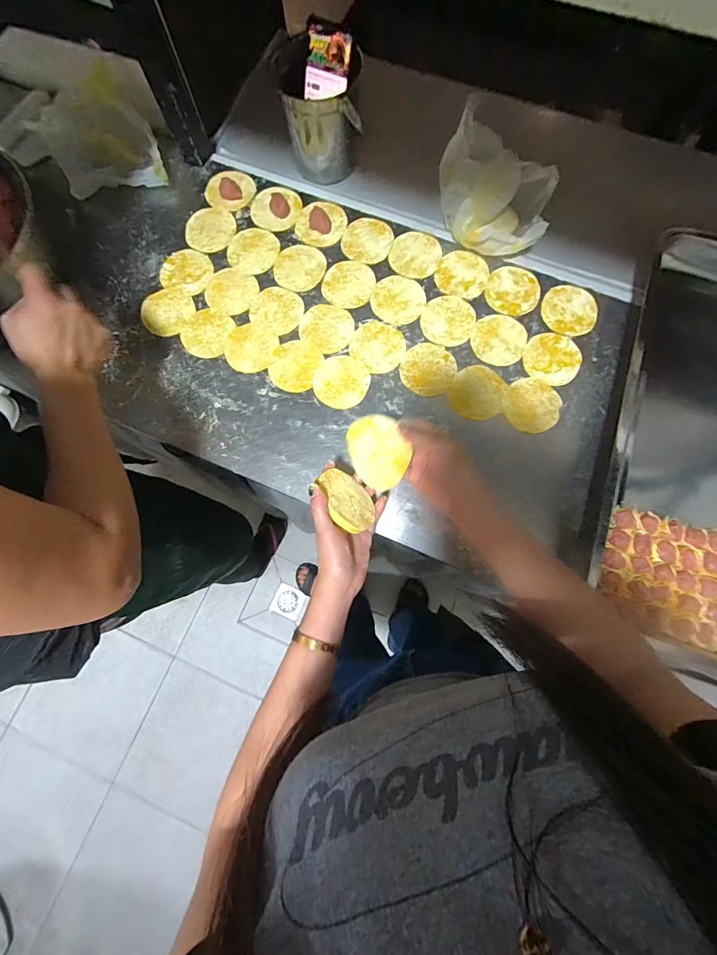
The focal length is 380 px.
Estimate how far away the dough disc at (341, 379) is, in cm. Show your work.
Edge pixels: (312, 382), (370, 382)
True size ≈ 8.8 cm
Size in the image = 370 - 312 = 58 px
Depth = focal length * true size / size in the image = 380 * 8.8 / 58 = 57.7 cm
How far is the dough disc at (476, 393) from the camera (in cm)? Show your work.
Edge pixels: (447, 393), (505, 393)
True size ≈ 8.7 cm
Size in the image = 505 - 447 = 58 px
Depth = focal length * true size / size in the image = 380 * 8.7 / 58 = 57.0 cm
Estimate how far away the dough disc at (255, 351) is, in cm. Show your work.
Edge pixels: (224, 345), (279, 345)
True size ≈ 8.5 cm
Size in the image = 279 - 224 = 55 px
Depth = focal length * true size / size in the image = 380 * 8.5 / 55 = 58.7 cm
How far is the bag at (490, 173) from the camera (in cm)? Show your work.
Edge pixels: (479, 94), (480, 255)
True size ≈ 24.6 cm
Size in the image = sqrt((480 - 479)^2 + (255 - 94)^2) = 161 px
Depth = focal length * true size / size in the image = 380 * 24.6 / 161 = 58.1 cm
